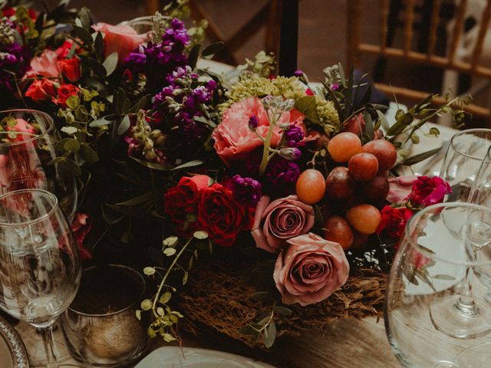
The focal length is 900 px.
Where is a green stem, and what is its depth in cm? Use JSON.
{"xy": [166, 277], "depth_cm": 69.6}
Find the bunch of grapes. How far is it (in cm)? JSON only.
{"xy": [350, 188], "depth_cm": 68.4}
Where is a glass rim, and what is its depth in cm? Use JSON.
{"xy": [119, 310], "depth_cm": 72.4}
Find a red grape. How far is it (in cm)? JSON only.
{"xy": [364, 218], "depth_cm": 68.1}
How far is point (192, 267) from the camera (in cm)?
71.5
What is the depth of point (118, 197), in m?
0.744
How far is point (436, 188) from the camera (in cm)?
67.7
